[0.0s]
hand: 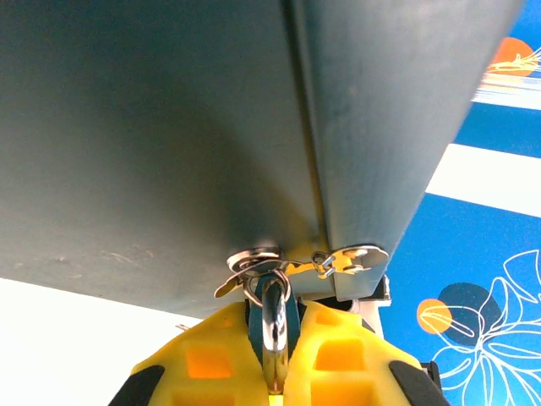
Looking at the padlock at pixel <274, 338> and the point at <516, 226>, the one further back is the point at <516, 226>.
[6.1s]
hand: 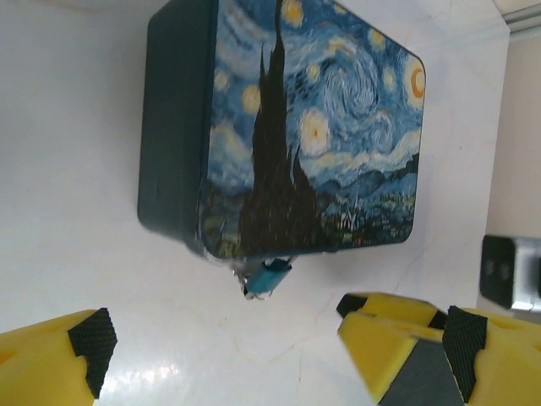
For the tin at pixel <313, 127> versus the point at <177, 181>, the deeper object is the tin at pixel <313, 127>.
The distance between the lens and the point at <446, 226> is 0.467 m.
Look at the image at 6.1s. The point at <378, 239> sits 0.218 m from the camera.
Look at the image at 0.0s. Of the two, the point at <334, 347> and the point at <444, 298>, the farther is the point at <444, 298>.
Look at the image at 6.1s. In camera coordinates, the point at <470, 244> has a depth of 0.535 m.
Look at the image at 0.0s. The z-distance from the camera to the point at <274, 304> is 0.064 m.
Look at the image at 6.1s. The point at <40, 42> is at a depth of 0.149 m.
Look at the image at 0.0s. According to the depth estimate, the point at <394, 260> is 0.659 m from the camera.
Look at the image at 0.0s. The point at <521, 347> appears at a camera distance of 0.571 m.
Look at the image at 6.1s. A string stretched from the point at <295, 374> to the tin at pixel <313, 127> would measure 0.213 m.
